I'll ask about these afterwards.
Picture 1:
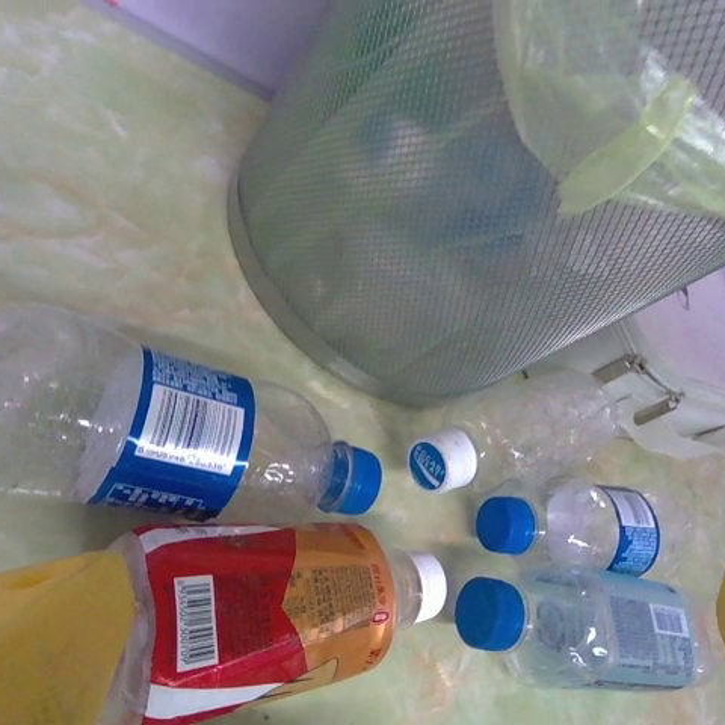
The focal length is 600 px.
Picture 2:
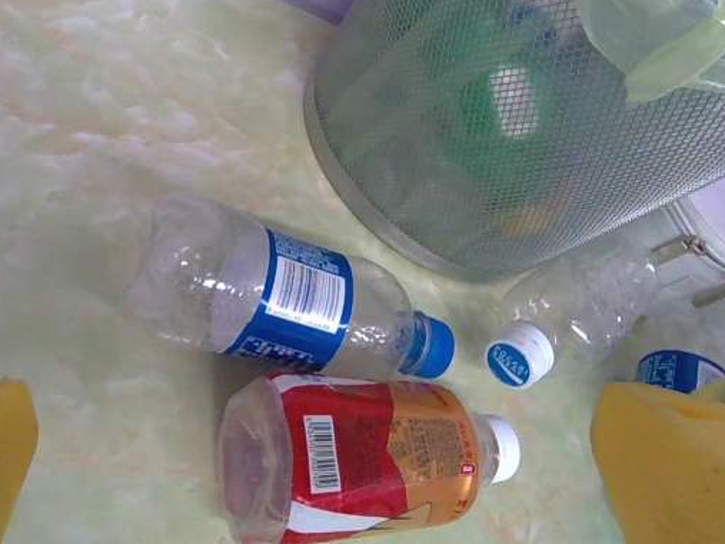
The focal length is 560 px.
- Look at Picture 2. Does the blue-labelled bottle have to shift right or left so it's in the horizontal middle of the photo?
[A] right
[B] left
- [A]
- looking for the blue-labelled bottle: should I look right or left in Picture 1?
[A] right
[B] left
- [B]
